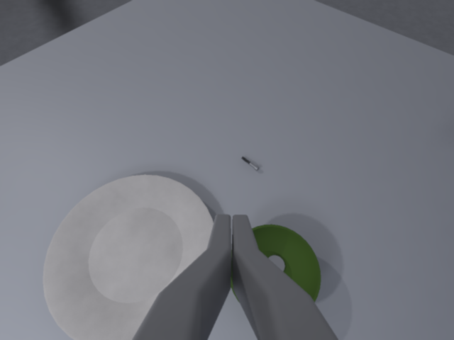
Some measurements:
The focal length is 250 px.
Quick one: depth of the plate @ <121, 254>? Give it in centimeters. 33.1
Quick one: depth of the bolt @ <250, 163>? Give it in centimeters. 40.0
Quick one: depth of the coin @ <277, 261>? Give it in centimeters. 32.6
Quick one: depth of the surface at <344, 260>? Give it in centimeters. 33.3
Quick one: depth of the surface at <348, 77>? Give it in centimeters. 51.1
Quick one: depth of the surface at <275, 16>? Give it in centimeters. 62.1
